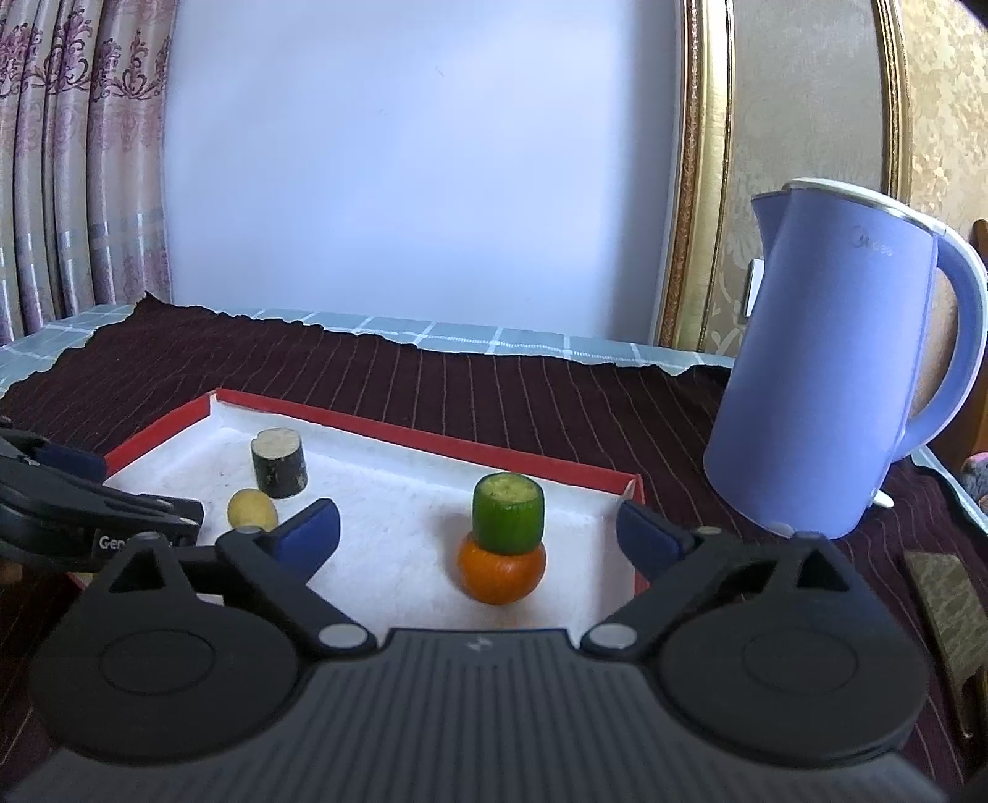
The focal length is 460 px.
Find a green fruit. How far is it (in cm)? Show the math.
Position in the image: (509, 503)
Edges: (508, 472), (508, 554)
Size in pixels = 554 − 472 = 82 px
True size ≈ 3.6 cm
Depth = focal length × true size / size in pixels = 460 × 3.6 / 82 = 20.2 cm
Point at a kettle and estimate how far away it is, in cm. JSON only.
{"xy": [811, 425], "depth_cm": 22.7}
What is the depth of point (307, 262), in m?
0.893
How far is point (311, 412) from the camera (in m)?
0.296
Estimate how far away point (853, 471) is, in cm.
22.0
